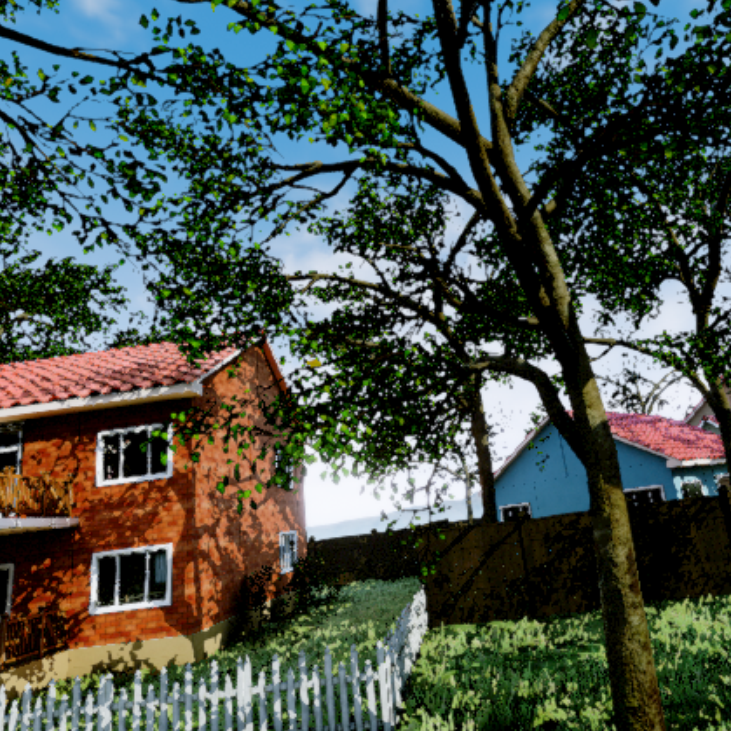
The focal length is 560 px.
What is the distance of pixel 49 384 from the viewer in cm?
1716

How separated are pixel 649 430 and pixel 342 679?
22560 millimetres

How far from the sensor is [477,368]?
8718 millimetres

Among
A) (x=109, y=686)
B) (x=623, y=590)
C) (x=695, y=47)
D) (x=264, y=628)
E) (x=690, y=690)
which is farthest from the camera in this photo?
(x=264, y=628)

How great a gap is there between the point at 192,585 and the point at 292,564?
659cm

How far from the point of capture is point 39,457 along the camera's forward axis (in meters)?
15.6

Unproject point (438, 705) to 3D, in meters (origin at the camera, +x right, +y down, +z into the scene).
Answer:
(1.10, 4.93, 8.10)

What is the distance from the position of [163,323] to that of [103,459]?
6.53m

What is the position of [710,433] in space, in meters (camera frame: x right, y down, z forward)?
(19.04, 3.76, 28.74)

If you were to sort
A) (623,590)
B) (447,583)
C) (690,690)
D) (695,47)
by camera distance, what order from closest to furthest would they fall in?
(695,47)
(623,590)
(690,690)
(447,583)

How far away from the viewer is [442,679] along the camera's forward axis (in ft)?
31.9

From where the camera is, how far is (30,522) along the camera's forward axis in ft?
44.1

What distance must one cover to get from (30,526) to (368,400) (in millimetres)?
9570

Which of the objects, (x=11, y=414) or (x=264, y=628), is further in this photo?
(x=264, y=628)

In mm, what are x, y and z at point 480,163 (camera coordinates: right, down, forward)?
(1355, -2335, 6292)

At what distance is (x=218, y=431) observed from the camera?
658 inches

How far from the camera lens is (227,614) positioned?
15.7 metres

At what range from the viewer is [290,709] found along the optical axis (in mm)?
7932

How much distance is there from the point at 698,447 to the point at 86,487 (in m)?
23.9

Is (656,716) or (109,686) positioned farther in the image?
(109,686)

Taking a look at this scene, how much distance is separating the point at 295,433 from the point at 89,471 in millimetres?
9974

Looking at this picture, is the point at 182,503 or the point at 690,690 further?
the point at 182,503

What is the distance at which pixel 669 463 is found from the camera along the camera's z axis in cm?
2129
